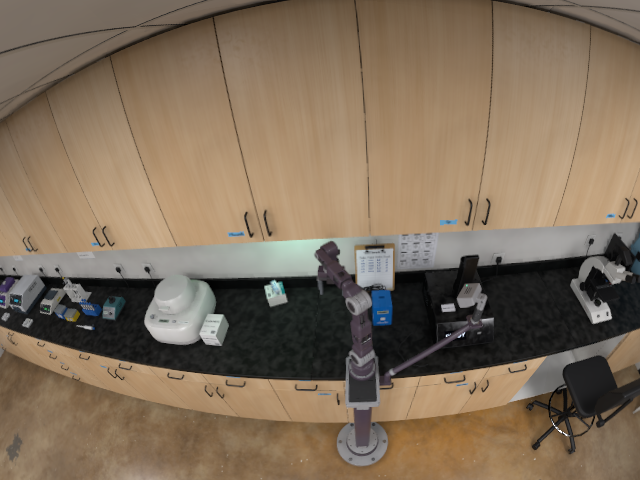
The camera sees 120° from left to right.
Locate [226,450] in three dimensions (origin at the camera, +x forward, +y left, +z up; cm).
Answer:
(185.0, 70.1, -157.8)

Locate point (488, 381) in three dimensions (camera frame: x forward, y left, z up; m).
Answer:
(1.427, -0.953, -0.800)

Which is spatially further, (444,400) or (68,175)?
(444,400)

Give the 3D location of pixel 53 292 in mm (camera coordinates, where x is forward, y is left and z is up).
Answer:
(1977, 2372, -467)

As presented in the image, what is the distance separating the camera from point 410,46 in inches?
30.76

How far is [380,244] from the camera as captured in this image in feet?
5.494

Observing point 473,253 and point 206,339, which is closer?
point 206,339

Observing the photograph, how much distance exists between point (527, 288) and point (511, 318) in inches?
11.83

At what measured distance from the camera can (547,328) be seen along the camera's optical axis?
4.492 ft

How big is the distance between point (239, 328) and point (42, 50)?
5.306ft

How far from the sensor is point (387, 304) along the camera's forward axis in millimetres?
1551

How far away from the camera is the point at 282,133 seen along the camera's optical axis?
38.99 inches

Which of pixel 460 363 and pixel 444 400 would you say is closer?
pixel 460 363

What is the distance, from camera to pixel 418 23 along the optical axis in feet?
2.403

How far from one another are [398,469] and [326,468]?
496mm

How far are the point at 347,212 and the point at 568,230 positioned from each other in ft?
5.052

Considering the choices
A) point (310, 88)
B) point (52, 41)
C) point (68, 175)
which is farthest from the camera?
point (68, 175)

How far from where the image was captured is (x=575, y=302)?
145.1 cm

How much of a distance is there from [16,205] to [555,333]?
332.3 cm

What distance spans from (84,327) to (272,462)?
1683 mm

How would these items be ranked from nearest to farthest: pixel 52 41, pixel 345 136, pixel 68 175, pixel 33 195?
pixel 52 41, pixel 345 136, pixel 68 175, pixel 33 195

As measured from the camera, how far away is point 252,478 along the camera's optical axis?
167.1 centimetres

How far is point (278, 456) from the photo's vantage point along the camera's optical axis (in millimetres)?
1808
